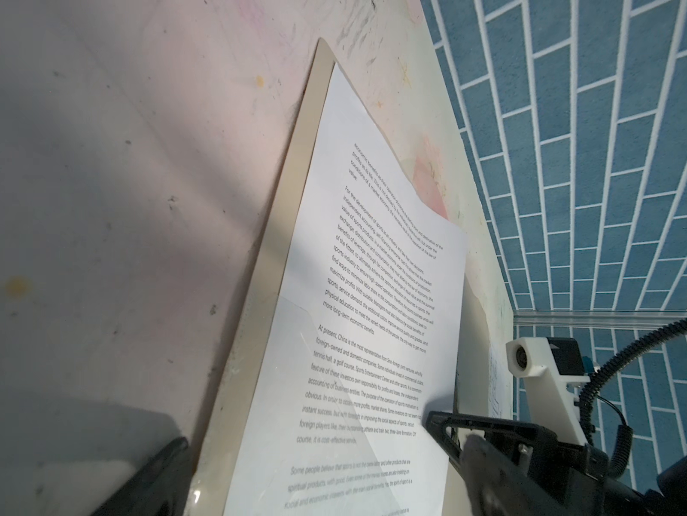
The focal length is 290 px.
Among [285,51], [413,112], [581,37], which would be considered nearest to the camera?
[285,51]

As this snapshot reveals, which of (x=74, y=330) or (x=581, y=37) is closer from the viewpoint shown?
(x=74, y=330)

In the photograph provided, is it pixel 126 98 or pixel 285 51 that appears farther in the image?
pixel 285 51

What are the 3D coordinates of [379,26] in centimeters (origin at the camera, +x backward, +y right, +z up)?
(-25.1, 2.8, 17.4)

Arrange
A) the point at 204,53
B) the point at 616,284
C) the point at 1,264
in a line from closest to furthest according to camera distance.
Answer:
the point at 1,264 → the point at 204,53 → the point at 616,284

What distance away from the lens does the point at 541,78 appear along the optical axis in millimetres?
413

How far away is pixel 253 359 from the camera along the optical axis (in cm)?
11.6

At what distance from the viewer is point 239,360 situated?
0.11m

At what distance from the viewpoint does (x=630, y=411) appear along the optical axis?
2.270ft

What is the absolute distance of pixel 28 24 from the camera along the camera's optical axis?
73 millimetres

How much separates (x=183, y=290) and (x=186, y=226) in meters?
0.02

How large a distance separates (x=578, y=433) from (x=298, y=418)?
0.685 feet

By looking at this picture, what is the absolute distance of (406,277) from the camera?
251mm

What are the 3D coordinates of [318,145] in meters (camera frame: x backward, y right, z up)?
(-0.167, -0.015, 0.058)

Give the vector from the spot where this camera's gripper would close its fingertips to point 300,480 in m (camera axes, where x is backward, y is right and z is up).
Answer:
(-0.041, -0.013, -0.042)

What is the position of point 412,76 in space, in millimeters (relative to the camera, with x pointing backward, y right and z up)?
(-308, 67, 168)

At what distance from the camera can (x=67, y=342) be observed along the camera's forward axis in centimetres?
7.0

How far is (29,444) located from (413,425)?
242mm

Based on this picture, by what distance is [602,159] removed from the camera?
1.581 feet

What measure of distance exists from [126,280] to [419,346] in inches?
9.21

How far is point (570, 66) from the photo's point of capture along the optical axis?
39.6 centimetres

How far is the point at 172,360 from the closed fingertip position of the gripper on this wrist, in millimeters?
56

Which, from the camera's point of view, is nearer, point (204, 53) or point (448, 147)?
point (204, 53)

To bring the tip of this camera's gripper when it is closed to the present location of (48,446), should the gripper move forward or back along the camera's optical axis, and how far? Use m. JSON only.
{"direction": "back", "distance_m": 0.026}

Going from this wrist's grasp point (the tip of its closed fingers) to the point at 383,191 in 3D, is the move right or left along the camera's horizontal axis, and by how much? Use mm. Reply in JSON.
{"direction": "right", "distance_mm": 37}

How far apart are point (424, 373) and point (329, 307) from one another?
152mm

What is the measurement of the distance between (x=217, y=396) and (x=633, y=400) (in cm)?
97.4
